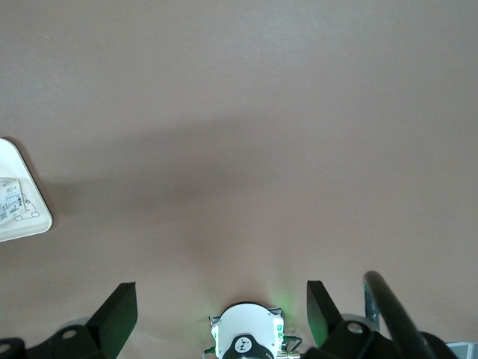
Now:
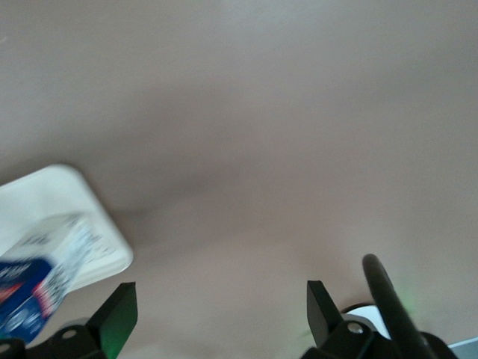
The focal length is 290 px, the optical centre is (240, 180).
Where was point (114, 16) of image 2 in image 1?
[52, 38]
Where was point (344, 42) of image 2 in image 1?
[223, 79]
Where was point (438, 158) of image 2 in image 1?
[306, 181]
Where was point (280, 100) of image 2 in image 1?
[173, 116]
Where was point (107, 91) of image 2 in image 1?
[43, 90]
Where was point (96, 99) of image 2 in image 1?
[35, 95]
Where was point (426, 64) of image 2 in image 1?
[290, 104]
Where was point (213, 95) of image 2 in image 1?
[122, 104]
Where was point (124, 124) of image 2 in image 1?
[54, 116]
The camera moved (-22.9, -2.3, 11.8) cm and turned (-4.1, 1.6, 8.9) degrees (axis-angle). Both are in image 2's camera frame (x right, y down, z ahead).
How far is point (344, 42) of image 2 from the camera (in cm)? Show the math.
Match in image 1: (223, 79)
Lens distortion: small
Corrected for the turn = (223, 79) rotated by (4.1, -1.6, -8.9) degrees = (197, 60)
Parallax in x = 197 − 344 = -147 px
Pixels from centre = 197 − 240 = -43 px
Depth = (focal length × move right − pixels from centre × move ahead) ÷ parallax = (290 × (-22.9) − (-43) × 11.8) ÷ (-147) = (-6641 − (-507.4)) ÷ (-147) = -6133.6 ÷ (-147) = 41.7 cm
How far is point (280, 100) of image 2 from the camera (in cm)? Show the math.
Match in image 1: (173, 116)
Lens distortion: small
Corrected for the turn = (173, 116) rotated by (4.1, -1.6, -8.9) degrees = (152, 106)
Parallax in x = 152 − 280 = -128 px
Pixels from centre = 152 − 240 = -88 px
Depth = (focal length × move right − pixels from centre × move ahead) ÷ parallax = (290 × (-22.9) − (-88) × 11.8) ÷ (-128) = (-6641 − (-1038.4)) ÷ (-128) = -5602.6 ÷ (-128) = 43.8 cm
